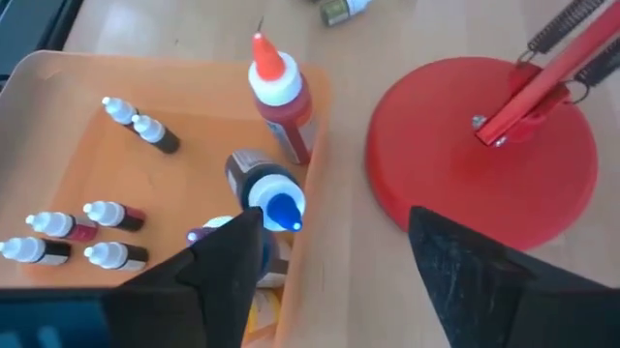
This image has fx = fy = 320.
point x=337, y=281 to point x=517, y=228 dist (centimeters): 11.8
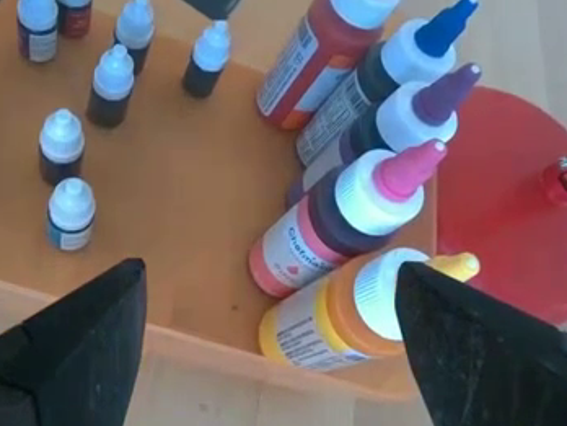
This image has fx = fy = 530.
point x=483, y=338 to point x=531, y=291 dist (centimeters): 23.4
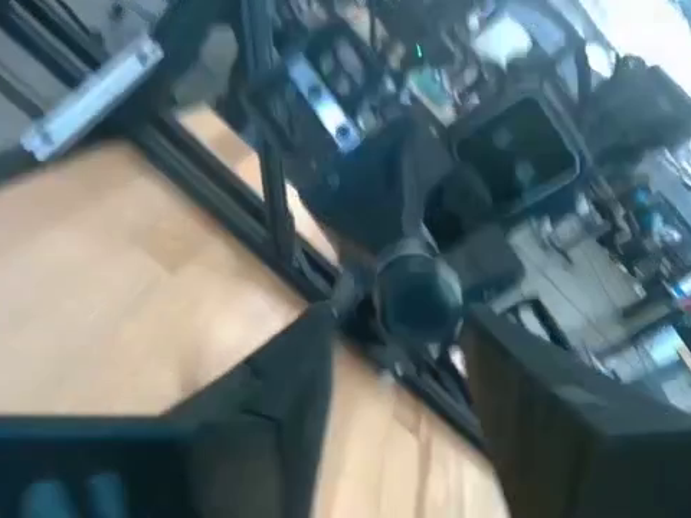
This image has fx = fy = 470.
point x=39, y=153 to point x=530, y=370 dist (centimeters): 46.4
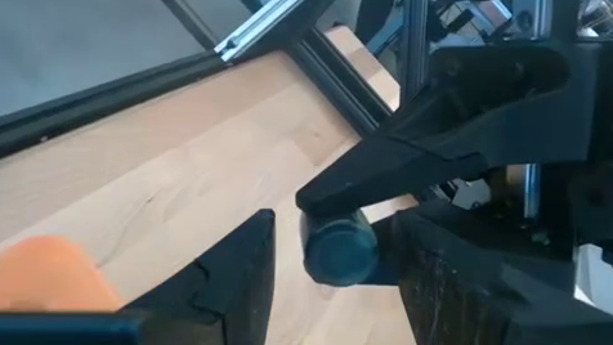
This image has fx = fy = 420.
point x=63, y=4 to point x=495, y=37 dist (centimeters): 164.6
